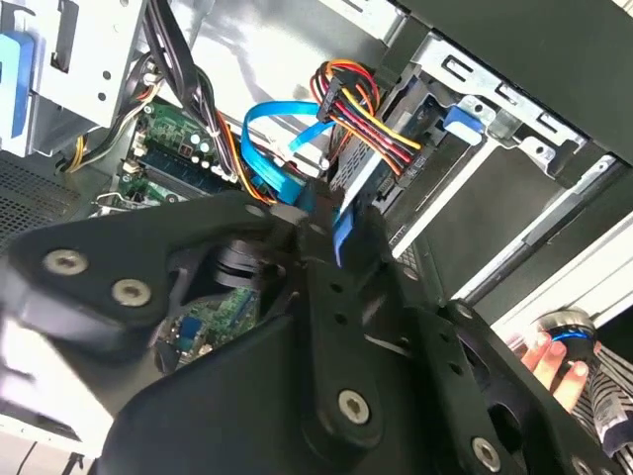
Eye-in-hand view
What's the z-distance of the point at 148,341 from the camera in centimeters?
I'd estimate 7 cm.
depth of the point at 203,39
Answer in centimeters.
The camera is 30 cm from the point at 203,39.
Range to the point at 598,130 in centimeters?
Approximately 15 cm.
how far behind the point at 302,398, depth-wise, is the point at 92,38 in centimeters?
8 cm.
Is the gap between the camera and the point at 147,357 smaller than 3.4 cm?
no
Estimate how far from the lens the point at 512,25 is. Answer in centimeters.
Its depth is about 13 cm.
Estimate the true distance between the point at 92,38 and the point at 598,130. Answer in centimeters.
Somewhere around 20 cm.
